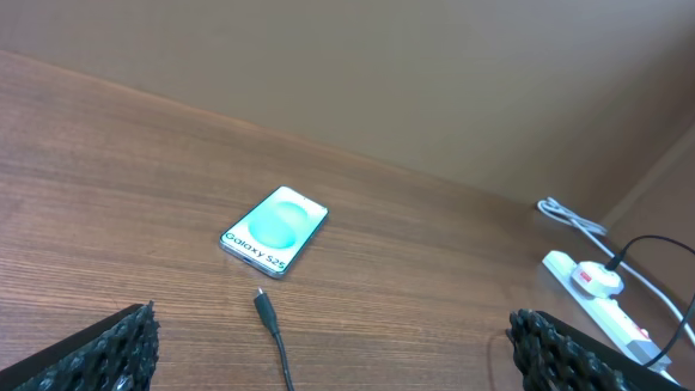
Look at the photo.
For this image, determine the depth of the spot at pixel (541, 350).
Approx. 9.0 cm
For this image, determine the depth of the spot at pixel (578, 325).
Approx. 53.0 cm
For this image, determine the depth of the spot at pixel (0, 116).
Approx. 36.9 cm
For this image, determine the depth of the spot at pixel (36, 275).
Approx. 25.9 cm
